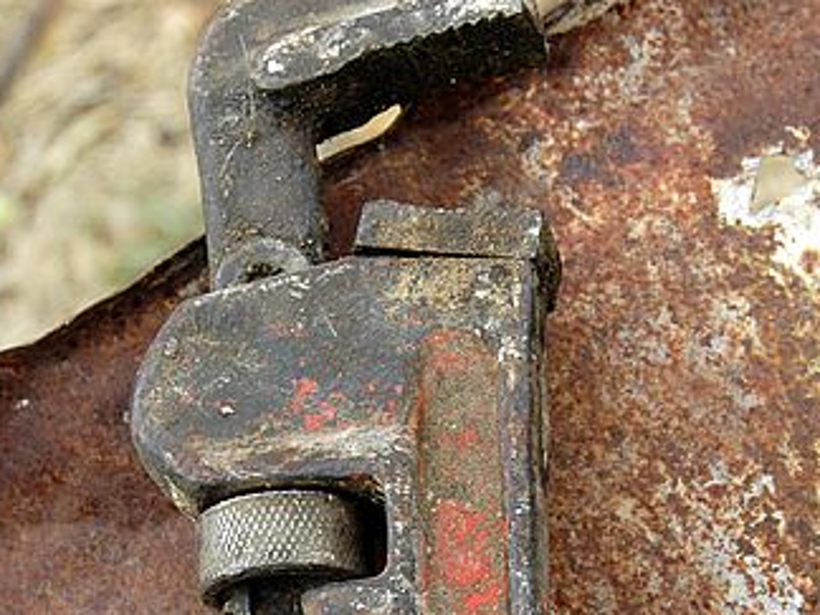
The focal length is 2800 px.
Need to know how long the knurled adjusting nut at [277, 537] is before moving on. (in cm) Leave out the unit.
2.8
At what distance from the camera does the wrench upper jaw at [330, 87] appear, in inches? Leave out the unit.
20.4
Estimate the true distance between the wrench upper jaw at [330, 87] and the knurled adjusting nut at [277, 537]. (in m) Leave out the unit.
0.090
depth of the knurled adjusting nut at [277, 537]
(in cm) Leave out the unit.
48.5
